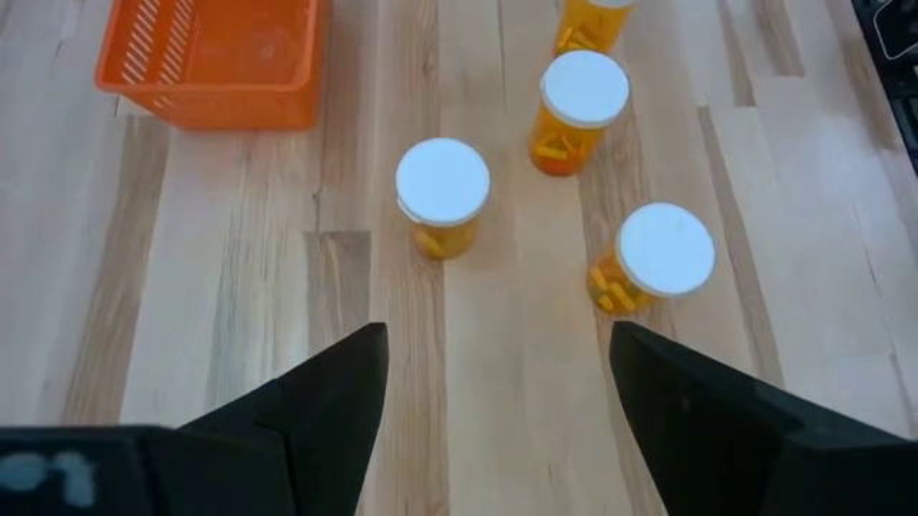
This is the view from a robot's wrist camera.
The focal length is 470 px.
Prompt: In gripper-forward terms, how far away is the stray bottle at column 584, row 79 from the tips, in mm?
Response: 165 mm

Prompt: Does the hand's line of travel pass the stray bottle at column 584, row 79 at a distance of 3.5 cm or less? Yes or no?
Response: no

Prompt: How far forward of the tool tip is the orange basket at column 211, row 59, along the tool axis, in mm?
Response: 245 mm

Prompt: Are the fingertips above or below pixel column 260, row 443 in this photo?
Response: above

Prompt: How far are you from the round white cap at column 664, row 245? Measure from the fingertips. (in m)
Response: 0.137 m

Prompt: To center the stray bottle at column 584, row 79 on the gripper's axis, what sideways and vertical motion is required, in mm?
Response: 53 mm right, 63 mm up

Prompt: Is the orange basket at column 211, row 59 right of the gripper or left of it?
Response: left

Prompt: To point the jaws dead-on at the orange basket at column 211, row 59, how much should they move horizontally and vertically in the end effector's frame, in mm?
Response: 182 mm left, 79 mm up

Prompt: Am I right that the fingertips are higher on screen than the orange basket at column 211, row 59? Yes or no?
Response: no

